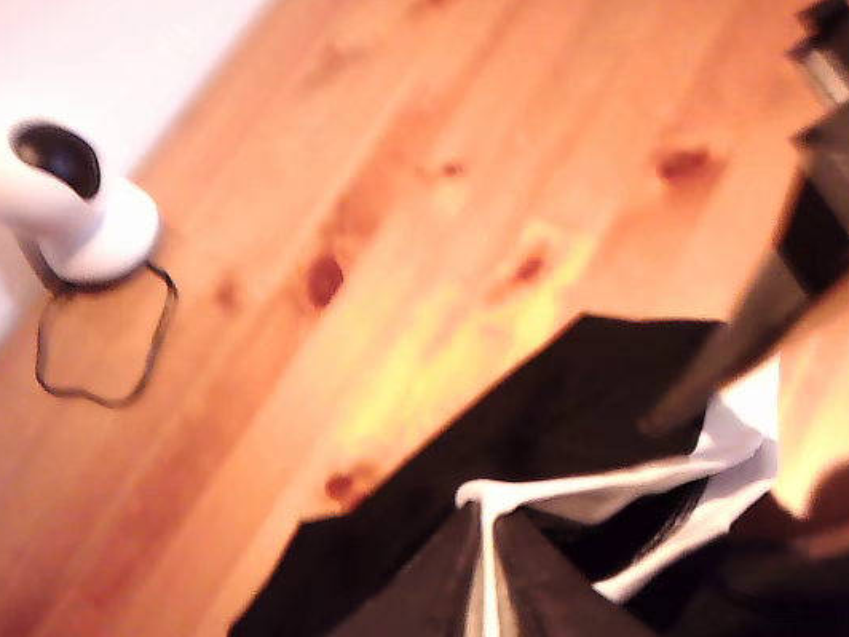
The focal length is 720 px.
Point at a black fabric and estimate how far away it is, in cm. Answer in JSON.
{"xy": [559, 419], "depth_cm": 37.0}
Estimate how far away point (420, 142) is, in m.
0.496
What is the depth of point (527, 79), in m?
0.491
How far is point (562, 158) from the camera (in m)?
0.454
